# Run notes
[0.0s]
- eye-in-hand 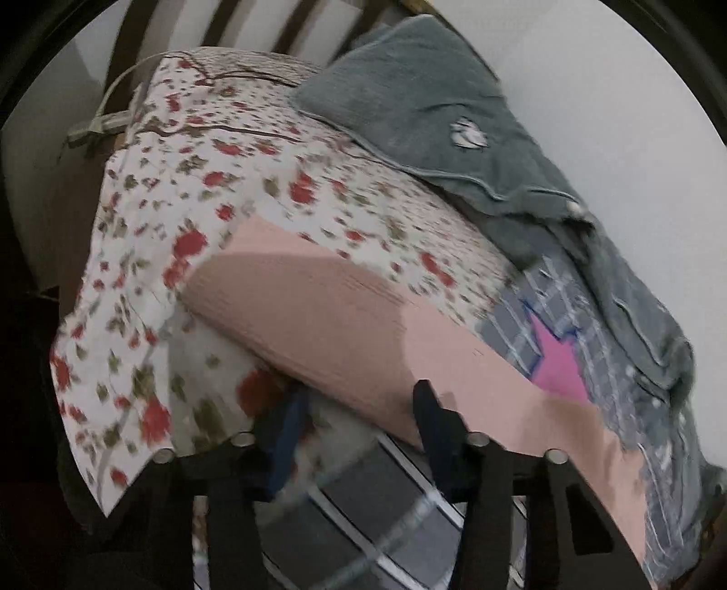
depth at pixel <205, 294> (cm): 12
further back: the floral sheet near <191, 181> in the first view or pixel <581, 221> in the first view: pixel <581, 221> in the first view
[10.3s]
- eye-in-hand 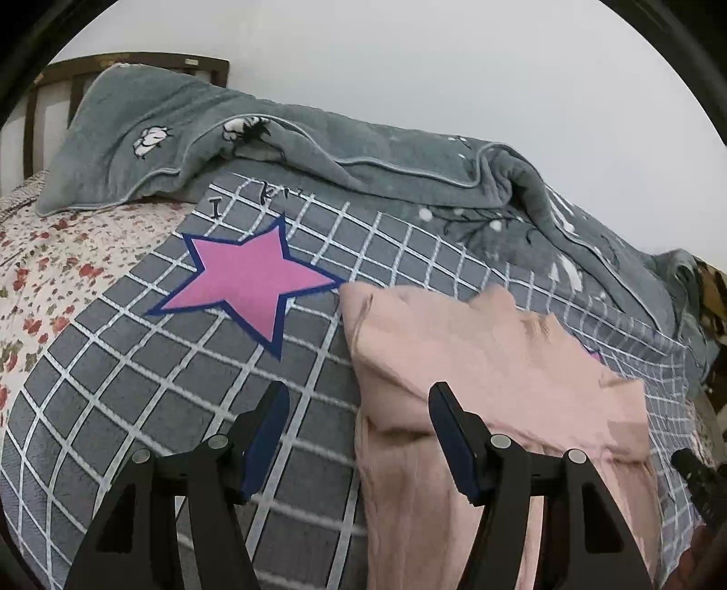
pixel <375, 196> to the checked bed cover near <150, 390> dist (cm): 35
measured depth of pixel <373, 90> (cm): 60
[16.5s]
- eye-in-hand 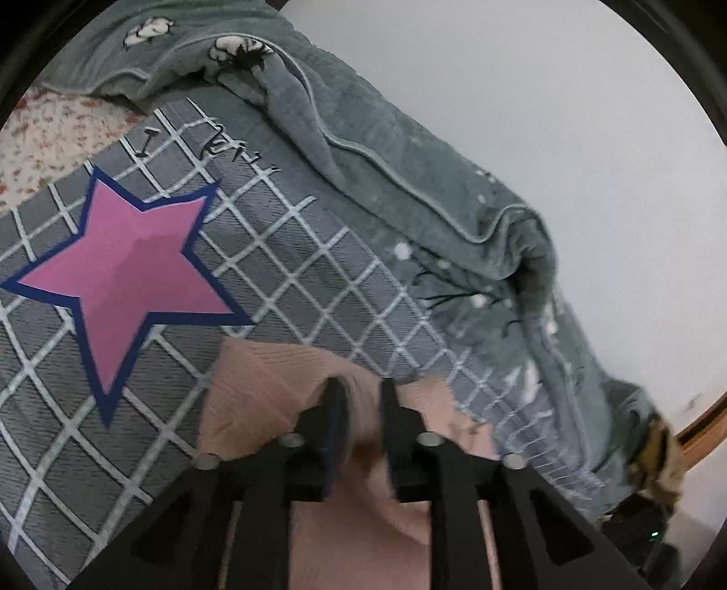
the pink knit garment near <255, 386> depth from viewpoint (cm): 14
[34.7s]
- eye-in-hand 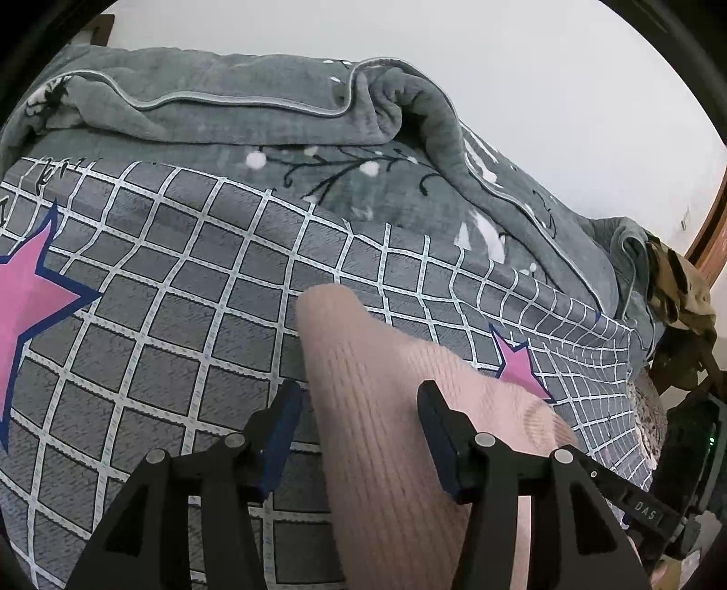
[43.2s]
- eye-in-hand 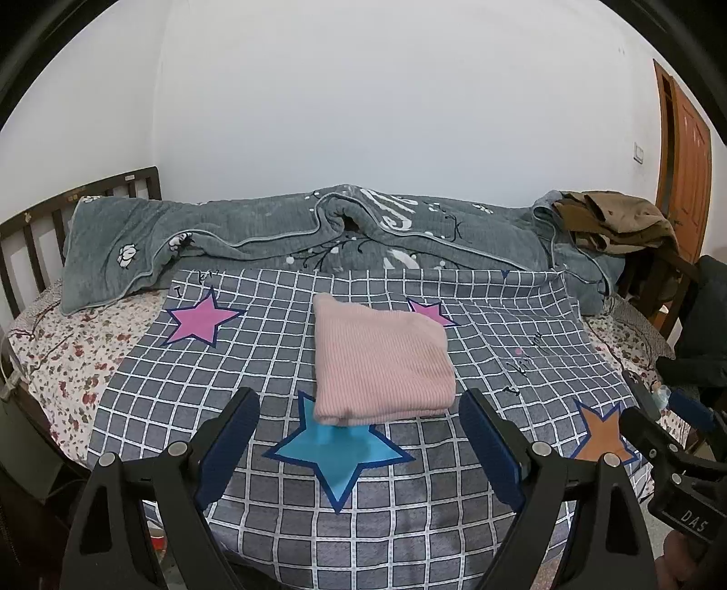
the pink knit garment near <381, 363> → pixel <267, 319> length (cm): 27
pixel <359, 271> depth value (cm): 66
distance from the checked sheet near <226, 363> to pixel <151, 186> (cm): 105
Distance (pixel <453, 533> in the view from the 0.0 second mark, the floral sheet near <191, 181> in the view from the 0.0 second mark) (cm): 26
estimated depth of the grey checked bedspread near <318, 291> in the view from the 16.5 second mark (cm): 24
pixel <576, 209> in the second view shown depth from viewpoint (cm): 46
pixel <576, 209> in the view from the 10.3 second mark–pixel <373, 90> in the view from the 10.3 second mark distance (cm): 62
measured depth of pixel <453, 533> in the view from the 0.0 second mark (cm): 10
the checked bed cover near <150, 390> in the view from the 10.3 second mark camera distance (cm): 13
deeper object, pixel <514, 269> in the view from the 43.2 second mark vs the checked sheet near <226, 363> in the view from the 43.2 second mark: pixel <514, 269> in the view from the 43.2 second mark
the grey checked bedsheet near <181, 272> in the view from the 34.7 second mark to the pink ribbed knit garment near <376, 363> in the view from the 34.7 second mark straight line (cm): 15
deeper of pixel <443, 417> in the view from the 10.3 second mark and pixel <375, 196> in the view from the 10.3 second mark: pixel <375, 196> in the view from the 10.3 second mark
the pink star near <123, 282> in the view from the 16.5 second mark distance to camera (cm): 13
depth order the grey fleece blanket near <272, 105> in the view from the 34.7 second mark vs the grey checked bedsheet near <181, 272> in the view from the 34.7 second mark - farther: grey fleece blanket
